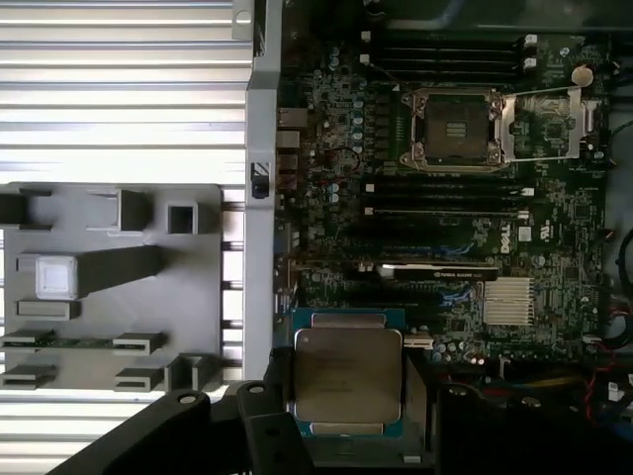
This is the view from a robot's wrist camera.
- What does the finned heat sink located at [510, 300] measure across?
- 4.6 centimeters
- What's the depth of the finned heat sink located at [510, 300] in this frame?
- 36.2 centimeters
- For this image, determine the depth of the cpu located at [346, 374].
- 15.6 centimeters
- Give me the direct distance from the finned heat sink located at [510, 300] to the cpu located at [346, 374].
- 26.6 centimeters
